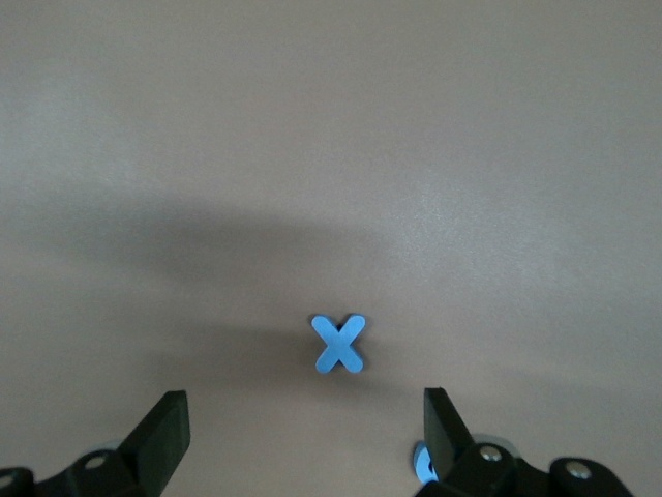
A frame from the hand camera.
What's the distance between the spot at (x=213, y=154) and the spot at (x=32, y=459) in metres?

0.210

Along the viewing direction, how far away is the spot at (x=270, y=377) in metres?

0.233

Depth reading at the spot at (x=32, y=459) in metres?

0.236

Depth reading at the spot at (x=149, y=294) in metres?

0.232

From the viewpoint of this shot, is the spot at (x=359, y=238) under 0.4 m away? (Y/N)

Y

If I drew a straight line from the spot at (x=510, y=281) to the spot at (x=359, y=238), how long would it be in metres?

0.091

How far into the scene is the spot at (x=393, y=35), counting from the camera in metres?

0.225

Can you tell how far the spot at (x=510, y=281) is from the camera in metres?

0.230

